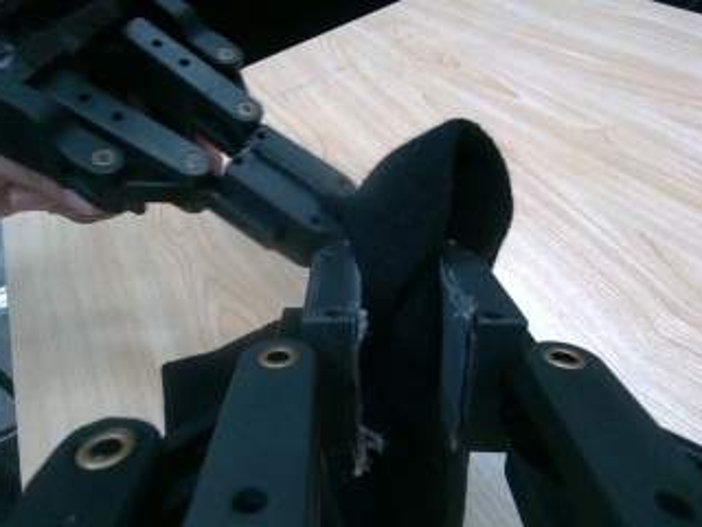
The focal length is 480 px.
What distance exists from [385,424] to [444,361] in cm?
1.6

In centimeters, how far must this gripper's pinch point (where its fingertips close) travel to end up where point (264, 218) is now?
4.8

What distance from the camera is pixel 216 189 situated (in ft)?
0.450

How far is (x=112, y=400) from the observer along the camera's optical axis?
25.8 cm

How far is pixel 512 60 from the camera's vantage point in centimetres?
41.8

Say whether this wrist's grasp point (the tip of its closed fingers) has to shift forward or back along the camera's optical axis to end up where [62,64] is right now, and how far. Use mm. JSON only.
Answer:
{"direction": "forward", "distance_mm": 20}

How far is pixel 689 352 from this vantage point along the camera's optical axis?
22.6cm

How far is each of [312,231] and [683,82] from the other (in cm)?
37.0

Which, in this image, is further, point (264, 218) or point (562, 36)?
point (562, 36)

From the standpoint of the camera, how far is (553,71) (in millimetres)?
398

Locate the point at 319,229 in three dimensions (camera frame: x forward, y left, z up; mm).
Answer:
(137, 9, 10)

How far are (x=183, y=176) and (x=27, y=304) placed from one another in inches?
10.16

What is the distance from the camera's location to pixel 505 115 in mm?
369

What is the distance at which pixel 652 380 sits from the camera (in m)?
0.220

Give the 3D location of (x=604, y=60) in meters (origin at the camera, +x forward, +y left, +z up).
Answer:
(0.397, -0.211, 0.170)

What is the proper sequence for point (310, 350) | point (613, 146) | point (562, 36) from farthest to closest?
point (562, 36), point (613, 146), point (310, 350)

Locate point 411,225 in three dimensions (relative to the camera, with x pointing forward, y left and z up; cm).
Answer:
(8.8, -1.1, 0.7)

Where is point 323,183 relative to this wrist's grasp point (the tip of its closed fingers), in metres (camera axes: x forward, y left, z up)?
(0.030, 0.016, 0.030)

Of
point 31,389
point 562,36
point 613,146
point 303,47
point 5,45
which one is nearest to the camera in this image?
point 5,45

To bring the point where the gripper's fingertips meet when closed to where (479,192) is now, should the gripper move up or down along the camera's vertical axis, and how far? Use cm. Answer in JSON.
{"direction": "up", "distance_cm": 2.0}

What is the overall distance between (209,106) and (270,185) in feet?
0.116

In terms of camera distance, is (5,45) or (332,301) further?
(5,45)

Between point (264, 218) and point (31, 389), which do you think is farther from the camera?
point (31, 389)

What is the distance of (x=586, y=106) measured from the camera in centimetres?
36.1

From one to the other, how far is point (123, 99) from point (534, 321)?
0.695 ft

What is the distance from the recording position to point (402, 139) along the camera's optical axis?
36.9 centimetres

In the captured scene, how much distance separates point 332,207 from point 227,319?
0.166 meters
